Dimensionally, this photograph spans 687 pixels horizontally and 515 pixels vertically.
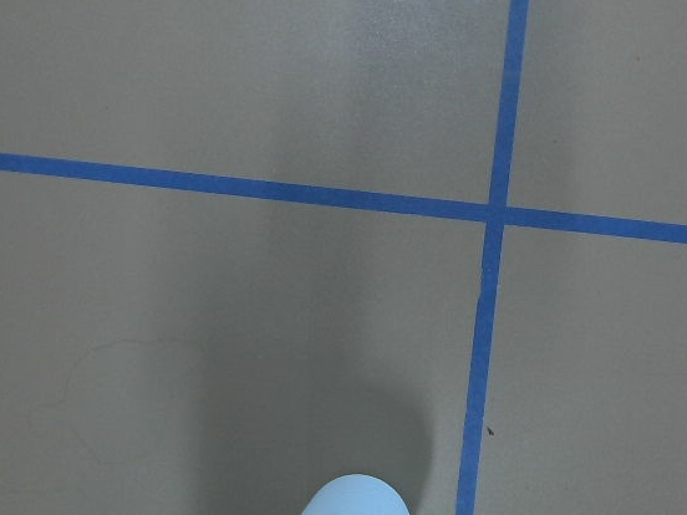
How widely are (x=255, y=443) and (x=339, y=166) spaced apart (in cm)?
16.3

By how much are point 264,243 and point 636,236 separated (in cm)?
20.7

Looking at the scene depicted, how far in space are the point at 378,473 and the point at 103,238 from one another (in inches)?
8.04

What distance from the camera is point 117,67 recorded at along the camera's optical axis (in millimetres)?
332

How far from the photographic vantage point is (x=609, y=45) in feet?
1.022

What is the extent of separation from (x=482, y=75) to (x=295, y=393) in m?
0.207

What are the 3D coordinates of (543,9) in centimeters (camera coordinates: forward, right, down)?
(31.4, 11.2, -14.0)

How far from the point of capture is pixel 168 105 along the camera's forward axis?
33.0cm

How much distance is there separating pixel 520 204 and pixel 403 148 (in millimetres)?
72

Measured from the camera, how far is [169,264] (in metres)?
0.330

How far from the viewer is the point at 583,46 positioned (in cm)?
31.3

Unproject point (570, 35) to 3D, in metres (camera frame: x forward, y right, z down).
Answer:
(0.313, 0.127, -0.124)

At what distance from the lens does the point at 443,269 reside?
0.319 m

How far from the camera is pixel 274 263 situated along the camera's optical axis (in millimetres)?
326

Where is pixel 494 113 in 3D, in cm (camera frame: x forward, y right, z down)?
(31.6, 8.5, -8.1)

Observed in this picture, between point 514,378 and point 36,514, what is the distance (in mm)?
281

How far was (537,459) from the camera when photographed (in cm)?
31.5

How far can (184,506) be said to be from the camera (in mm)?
330
